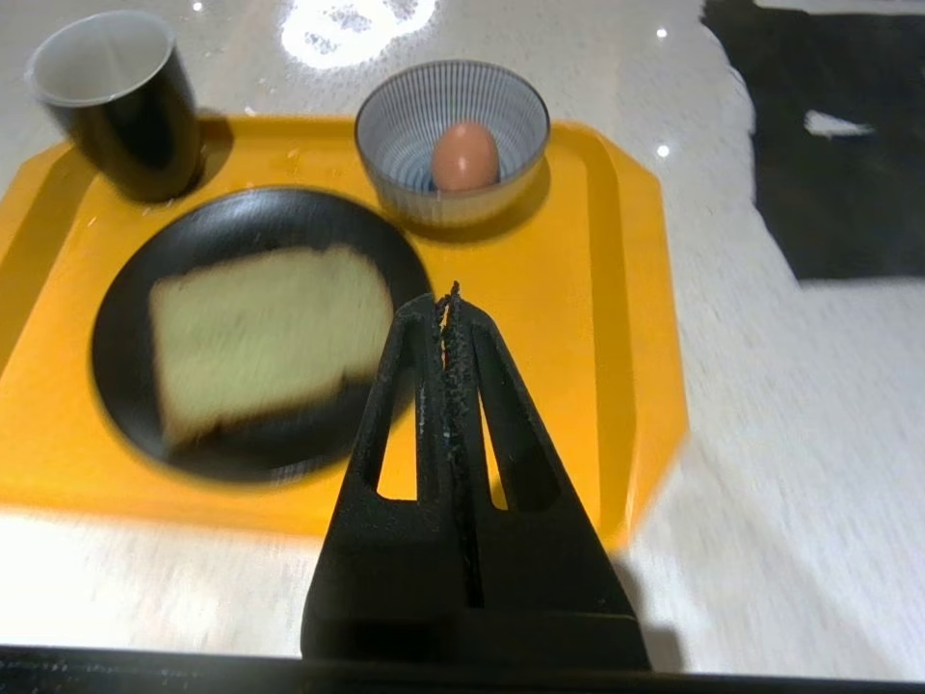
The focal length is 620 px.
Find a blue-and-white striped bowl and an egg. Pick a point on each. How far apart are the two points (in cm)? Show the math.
Blue-and-white striped bowl: at (443, 93), depth: about 38.0 cm
Egg: at (465, 150), depth: about 36.1 cm
Offset across the image: about 4.3 cm
Depth offset = 38.0 - 36.1 = 1.9 cm
Distance = sqrt(offset across the image^2 + depth offset^2) = sqrt(4.3^2 + 1.9^2) = 4.7 cm
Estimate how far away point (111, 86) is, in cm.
39.1
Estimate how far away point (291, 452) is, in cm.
31.2
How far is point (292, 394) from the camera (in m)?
0.32
